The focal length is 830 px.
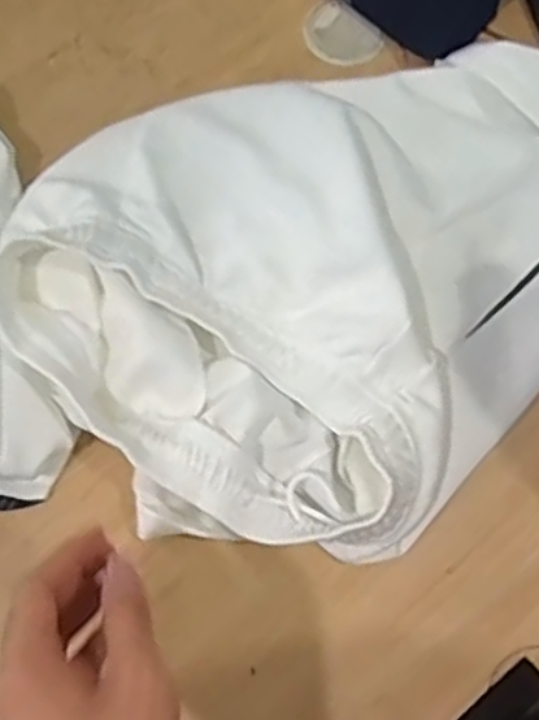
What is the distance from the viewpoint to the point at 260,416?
0.53 meters

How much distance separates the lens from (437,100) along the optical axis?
25.27 inches

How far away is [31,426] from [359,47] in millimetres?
407

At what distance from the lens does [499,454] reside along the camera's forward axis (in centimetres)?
58.0

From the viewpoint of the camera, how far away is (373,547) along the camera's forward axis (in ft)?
1.75

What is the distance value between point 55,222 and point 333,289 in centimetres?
19.6

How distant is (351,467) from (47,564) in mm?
216

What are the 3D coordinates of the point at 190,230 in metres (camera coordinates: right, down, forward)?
(-0.057, -0.093, 0.602)

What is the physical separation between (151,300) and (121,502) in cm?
13.7

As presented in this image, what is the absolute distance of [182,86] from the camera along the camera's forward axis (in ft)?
2.18

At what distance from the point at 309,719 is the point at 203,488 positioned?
159mm

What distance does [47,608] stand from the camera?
1.279ft

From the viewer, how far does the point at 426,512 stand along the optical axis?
0.53 meters

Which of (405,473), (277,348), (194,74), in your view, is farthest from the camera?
(194,74)

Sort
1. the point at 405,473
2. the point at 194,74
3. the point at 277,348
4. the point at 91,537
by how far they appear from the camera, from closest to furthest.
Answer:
the point at 91,537 < the point at 405,473 < the point at 277,348 < the point at 194,74

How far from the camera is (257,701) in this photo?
520 millimetres

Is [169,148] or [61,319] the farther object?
[169,148]

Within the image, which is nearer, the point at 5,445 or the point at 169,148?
the point at 5,445

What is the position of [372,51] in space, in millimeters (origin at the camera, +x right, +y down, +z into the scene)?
(84, -253, 687)

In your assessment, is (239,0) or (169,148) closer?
(169,148)

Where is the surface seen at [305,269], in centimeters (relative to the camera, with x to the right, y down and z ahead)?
(2.5, -6.2, 56.9)

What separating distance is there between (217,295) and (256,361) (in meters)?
0.06

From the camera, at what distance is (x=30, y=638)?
36.1cm
